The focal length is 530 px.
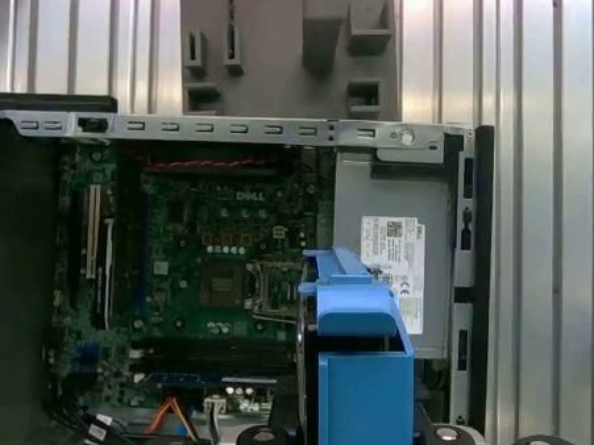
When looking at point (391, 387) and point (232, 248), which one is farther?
point (232, 248)

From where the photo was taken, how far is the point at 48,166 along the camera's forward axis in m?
0.475

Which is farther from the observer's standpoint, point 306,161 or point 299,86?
point 299,86

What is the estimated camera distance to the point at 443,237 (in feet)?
1.136

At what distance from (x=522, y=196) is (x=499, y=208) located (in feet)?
0.083

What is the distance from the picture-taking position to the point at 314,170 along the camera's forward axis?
478mm

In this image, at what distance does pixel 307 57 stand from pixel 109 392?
0.361 m

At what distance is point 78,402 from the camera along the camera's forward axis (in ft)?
1.582

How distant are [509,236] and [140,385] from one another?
0.377m

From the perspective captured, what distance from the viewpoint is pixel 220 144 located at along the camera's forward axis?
1.115 ft

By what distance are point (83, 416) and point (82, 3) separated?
0.385 m

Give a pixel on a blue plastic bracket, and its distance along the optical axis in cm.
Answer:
(361, 383), 11.5 cm

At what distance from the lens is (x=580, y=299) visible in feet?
1.658

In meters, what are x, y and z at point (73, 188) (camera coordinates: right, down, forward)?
(-0.210, -0.032, 0.493)

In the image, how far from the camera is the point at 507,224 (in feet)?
1.660

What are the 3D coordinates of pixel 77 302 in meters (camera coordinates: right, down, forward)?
(-0.204, 0.074, 0.493)

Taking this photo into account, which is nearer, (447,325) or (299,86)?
(447,325)

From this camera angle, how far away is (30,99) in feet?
1.210
